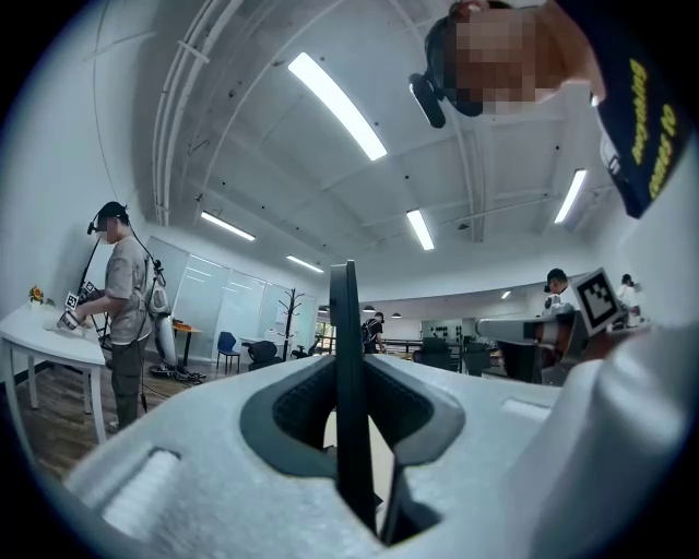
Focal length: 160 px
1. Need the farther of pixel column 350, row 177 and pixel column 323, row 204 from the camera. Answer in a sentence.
Of pixel column 350, row 177 and pixel column 323, row 204, the one sitting further away is pixel column 323, row 204.
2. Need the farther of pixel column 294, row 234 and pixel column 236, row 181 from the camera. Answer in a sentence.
Of pixel column 294, row 234 and pixel column 236, row 181, the one sitting further away is pixel column 294, row 234.
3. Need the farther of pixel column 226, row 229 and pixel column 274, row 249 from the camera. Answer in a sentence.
Of pixel column 226, row 229 and pixel column 274, row 249, the one sitting further away is pixel column 274, row 249.
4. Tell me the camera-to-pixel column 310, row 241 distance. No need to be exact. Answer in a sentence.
The distance between the lens and pixel column 310, row 241 is 4.8 m.
